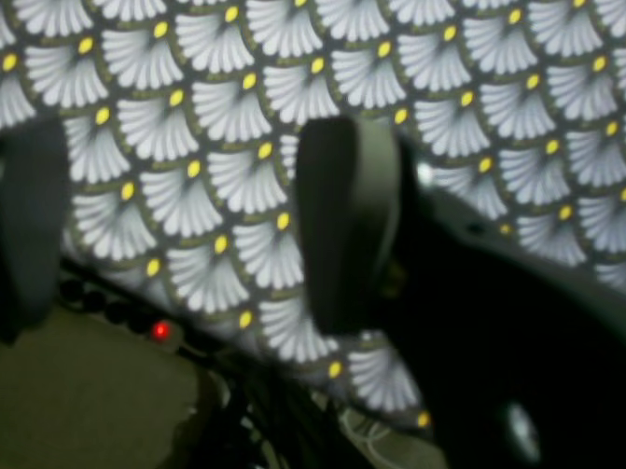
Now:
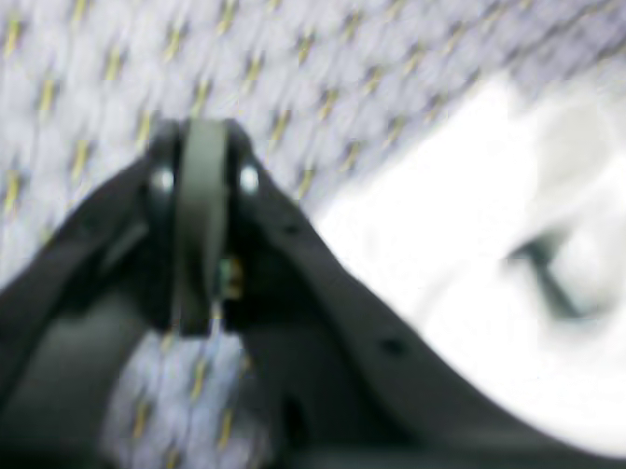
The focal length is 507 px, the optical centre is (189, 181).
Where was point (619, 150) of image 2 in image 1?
out of view
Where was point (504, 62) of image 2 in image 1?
out of view
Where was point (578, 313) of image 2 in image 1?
out of view
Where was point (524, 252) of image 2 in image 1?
out of view
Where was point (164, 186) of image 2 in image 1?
moved
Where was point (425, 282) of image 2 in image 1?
out of view
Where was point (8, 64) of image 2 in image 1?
out of view
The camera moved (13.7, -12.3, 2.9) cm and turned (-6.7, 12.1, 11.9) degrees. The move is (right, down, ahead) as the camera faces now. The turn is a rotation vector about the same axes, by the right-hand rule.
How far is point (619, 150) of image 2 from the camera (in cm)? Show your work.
Match in image 1: out of view, so can't triangulate
Depth by eye: about 28.0 cm
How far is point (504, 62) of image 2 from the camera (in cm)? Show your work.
Match in image 1: out of view, so can't triangulate
Depth by eye: about 25.7 cm
